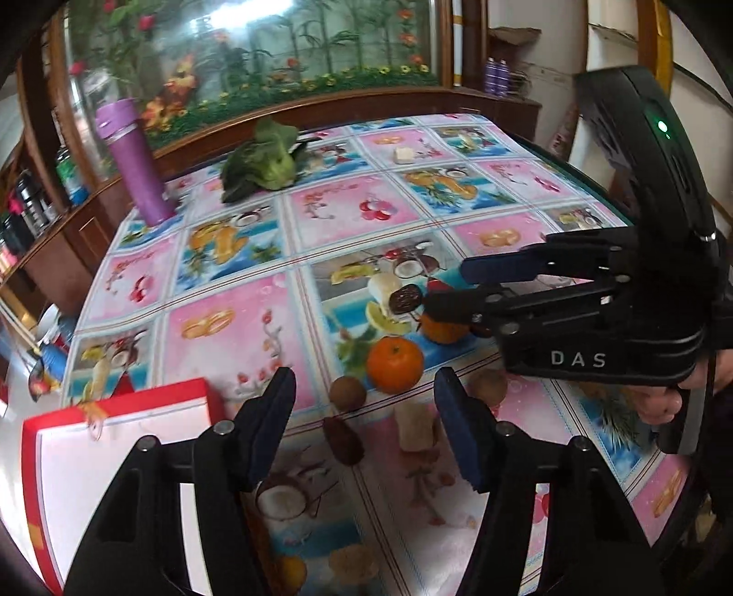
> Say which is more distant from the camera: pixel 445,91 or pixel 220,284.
pixel 445,91
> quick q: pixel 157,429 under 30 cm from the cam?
yep
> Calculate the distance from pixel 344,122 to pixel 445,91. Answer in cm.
approx. 55.6 cm
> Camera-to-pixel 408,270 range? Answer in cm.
approx. 23.8 cm
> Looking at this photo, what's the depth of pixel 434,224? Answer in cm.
approx. 27.6 cm
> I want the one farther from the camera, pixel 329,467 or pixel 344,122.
pixel 344,122
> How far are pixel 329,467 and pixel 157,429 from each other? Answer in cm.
approx. 12.9 cm
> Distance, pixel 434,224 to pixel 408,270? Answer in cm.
approx. 7.4 cm
